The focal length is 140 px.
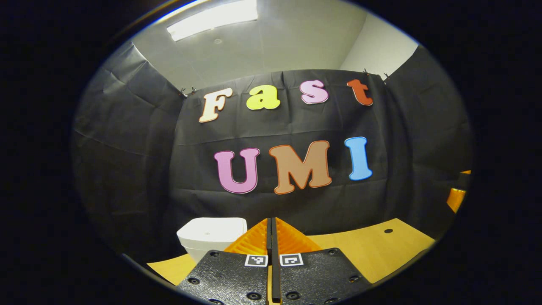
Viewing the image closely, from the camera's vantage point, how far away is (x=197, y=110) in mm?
906

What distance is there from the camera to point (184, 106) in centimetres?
93.6

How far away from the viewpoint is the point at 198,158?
2.740 feet

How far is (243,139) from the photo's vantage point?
2.609ft

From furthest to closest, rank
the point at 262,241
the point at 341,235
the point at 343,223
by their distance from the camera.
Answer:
the point at 343,223 > the point at 341,235 > the point at 262,241

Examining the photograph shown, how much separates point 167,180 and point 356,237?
1.283 m

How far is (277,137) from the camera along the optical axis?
2.481 ft

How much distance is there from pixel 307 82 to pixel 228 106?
57.9 centimetres

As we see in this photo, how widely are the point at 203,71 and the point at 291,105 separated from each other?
1999 millimetres

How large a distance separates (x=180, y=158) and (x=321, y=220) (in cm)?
105.9

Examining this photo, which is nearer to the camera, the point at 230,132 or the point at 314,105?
the point at 314,105

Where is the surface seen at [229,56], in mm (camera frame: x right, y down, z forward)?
(-624, -1681, 1444)

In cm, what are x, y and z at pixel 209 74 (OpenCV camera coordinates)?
(-107.2, -157.3, 177.1)

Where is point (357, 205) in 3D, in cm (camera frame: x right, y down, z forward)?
(49.9, 33.9, 60.0)

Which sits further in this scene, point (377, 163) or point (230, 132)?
point (230, 132)

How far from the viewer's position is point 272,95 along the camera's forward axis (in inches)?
31.86

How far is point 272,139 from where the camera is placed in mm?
761

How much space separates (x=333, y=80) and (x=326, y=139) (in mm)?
494

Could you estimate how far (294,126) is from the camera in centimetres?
74.9

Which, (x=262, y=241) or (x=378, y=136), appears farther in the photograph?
(x=378, y=136)

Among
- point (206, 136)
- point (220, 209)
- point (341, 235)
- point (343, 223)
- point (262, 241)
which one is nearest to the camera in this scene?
point (262, 241)

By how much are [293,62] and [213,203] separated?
90.59 inches

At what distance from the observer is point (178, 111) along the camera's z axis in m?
0.891
